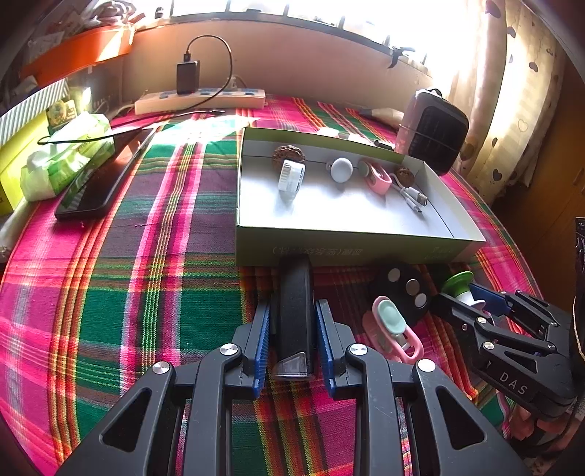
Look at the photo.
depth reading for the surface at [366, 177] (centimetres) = 24.0
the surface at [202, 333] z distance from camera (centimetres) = 11.2
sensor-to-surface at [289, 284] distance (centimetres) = 11.6
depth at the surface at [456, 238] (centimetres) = 15.3
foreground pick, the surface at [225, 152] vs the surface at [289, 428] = surface at [289, 428]
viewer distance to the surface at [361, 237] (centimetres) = 13.3
